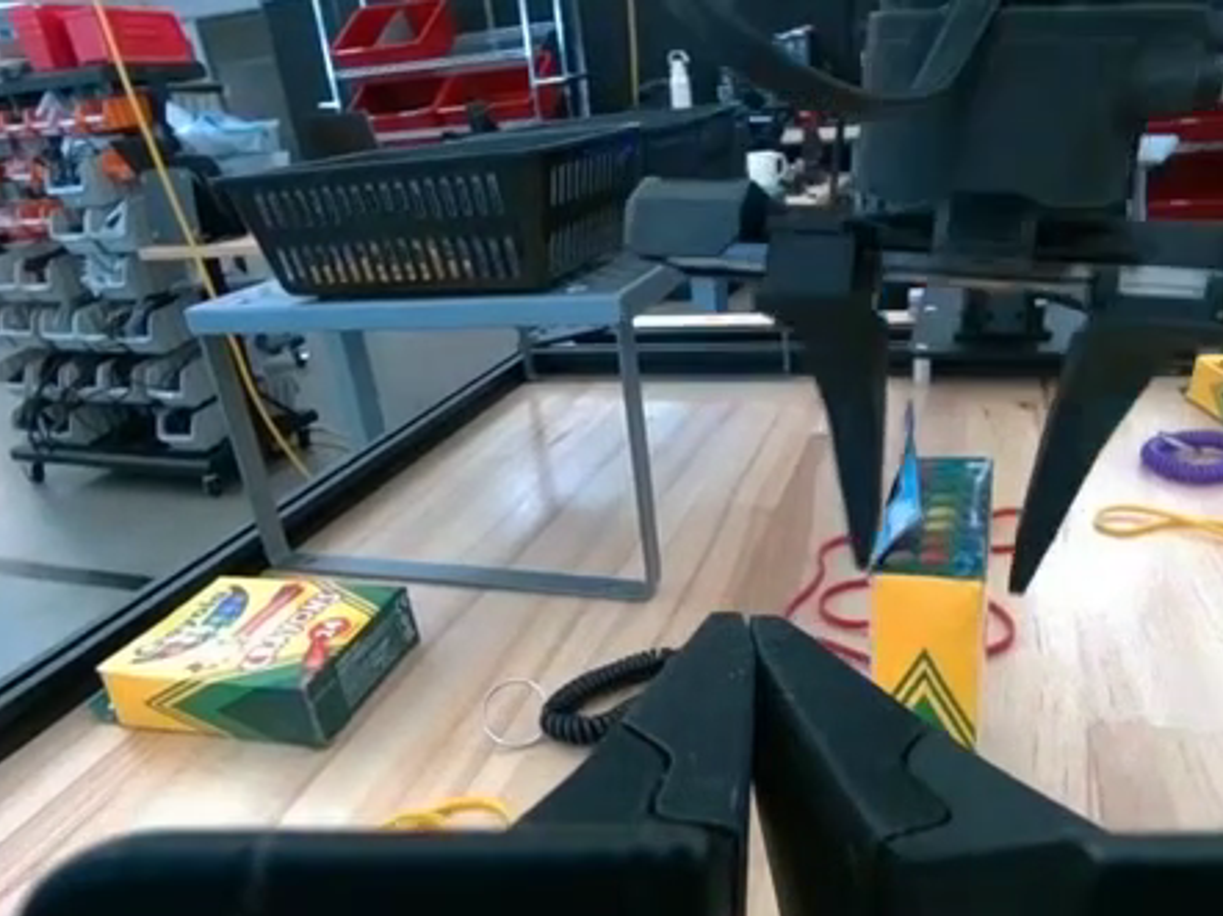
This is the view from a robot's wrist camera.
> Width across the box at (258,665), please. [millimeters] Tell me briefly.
Probably around 104 millimeters.
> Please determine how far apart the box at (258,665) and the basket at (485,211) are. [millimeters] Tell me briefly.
Just about 188 millimeters.
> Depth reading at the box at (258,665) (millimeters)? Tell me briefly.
Close to 330 millimeters.
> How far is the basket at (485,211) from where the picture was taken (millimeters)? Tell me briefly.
The depth is 334 millimeters.
